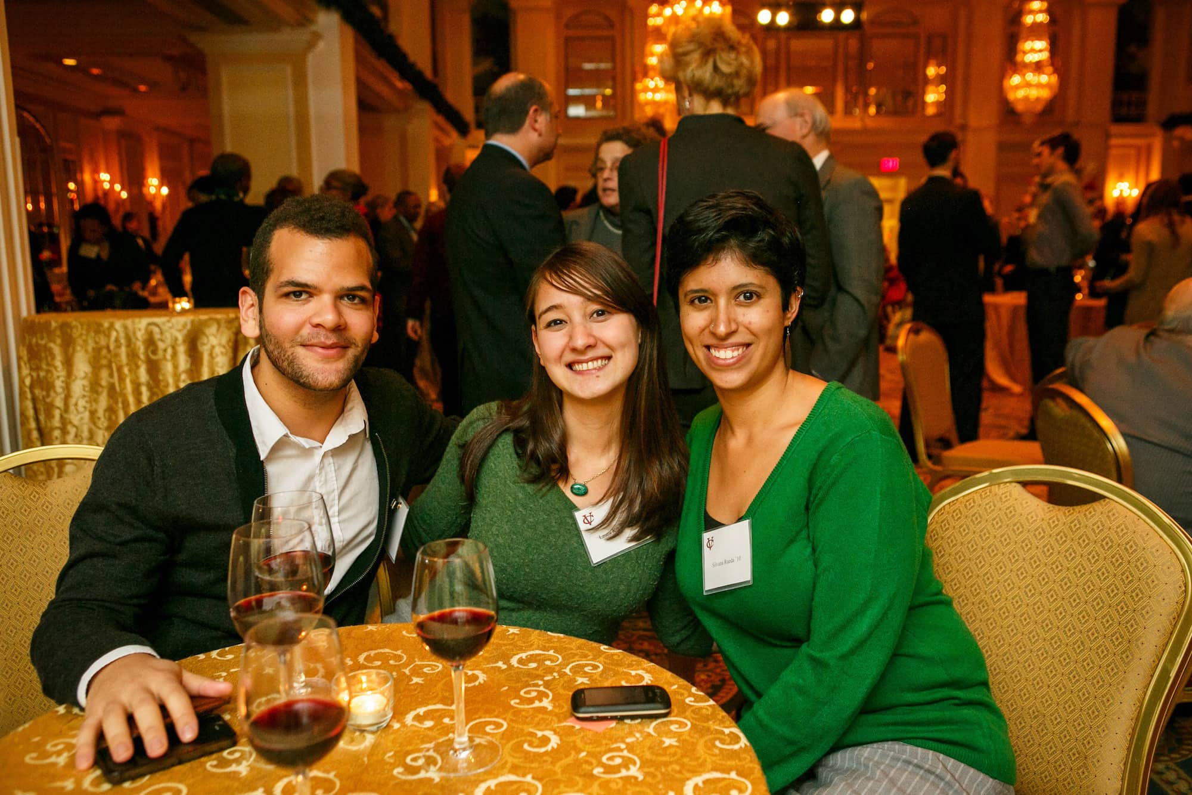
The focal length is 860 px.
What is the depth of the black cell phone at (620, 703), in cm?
109.4
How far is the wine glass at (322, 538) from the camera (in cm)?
119.0
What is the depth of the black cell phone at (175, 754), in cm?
101.5
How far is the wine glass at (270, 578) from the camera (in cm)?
105.8
